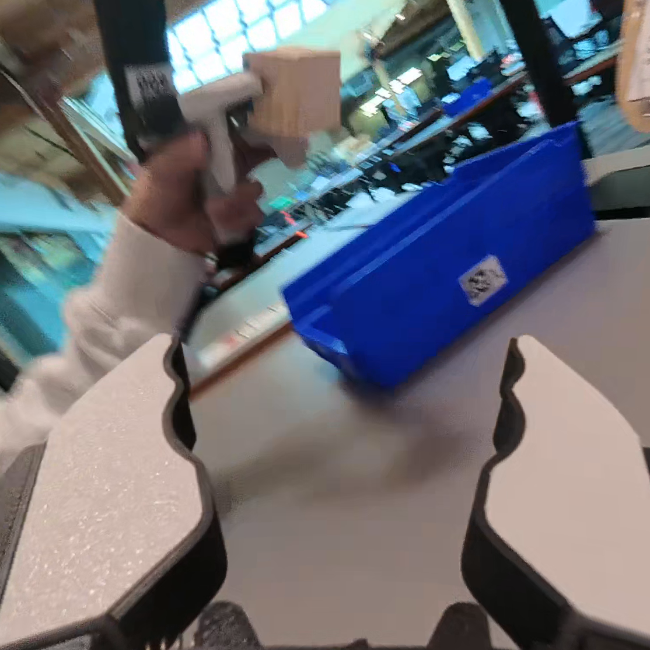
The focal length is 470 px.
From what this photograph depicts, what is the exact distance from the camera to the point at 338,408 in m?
0.446

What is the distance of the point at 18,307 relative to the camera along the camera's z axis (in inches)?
188.45

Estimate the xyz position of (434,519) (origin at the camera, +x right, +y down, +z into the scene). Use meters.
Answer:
(0.062, 0.108, 0.249)

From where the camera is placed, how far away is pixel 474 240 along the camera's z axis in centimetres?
40.9

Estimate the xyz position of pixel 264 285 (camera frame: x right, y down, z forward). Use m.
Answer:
(-0.179, -0.113, 1.469)

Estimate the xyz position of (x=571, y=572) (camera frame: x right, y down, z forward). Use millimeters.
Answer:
(34, 35, 61)

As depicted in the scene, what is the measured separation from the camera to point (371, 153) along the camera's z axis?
16.248 feet

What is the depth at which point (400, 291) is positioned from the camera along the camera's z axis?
395mm

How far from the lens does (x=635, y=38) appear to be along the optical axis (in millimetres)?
339

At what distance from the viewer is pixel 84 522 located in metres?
0.071

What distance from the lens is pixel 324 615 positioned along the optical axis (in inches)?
9.26

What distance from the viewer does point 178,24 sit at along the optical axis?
198.40 inches
